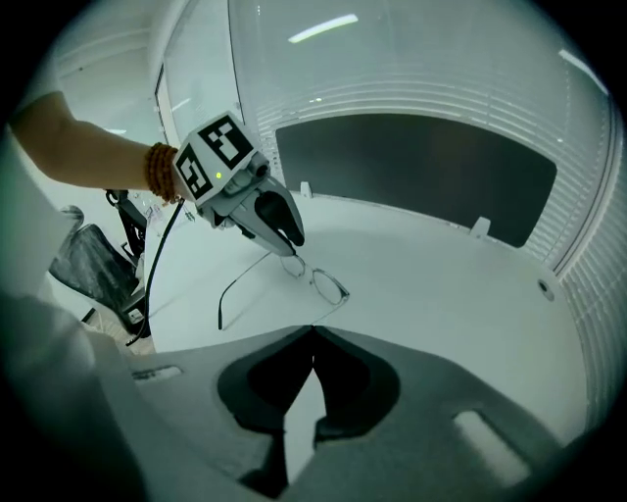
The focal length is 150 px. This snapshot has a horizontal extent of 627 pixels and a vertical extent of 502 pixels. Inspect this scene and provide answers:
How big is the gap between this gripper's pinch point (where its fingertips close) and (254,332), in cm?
12.5

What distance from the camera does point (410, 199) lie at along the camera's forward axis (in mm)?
348

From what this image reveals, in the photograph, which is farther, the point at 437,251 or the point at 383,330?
the point at 437,251

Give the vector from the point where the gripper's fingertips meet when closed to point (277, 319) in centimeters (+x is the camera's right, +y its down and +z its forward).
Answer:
(-4.5, 4.7, 9.0)

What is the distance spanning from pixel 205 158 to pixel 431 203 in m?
0.47

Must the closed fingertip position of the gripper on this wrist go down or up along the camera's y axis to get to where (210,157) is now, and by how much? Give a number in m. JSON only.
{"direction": "up", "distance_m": 0.143}

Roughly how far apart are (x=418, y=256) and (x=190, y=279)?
48.2cm

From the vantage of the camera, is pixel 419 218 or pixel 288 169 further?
pixel 288 169

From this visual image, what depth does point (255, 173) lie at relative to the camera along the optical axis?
16.7cm

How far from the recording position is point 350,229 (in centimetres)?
34.3

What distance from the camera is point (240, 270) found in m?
0.28

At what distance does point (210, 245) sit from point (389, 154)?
0.52m

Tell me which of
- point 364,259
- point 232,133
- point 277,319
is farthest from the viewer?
point 364,259

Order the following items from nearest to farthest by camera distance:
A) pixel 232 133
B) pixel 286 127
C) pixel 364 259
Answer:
pixel 232 133 < pixel 364 259 < pixel 286 127

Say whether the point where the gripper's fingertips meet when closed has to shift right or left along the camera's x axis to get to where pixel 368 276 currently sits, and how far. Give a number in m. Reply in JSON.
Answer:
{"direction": "right", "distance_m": 0.099}

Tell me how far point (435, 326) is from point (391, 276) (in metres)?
0.10

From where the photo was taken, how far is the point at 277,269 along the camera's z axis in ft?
0.88

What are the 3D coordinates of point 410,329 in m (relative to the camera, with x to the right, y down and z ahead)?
(0.128, 0.107, 0.162)

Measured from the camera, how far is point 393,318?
0.18m

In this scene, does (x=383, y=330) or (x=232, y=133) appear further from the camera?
(x=383, y=330)

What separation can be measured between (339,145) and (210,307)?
0.48 meters

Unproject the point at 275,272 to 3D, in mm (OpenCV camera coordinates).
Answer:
(-71, 42, 264)

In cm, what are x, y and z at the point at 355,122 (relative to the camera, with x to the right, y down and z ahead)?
(10.3, -32.2, 29.9)

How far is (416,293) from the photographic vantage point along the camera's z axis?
20.0 cm

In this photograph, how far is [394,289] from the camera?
21.2cm

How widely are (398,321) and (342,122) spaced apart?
0.46 m

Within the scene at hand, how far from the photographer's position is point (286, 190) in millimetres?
225
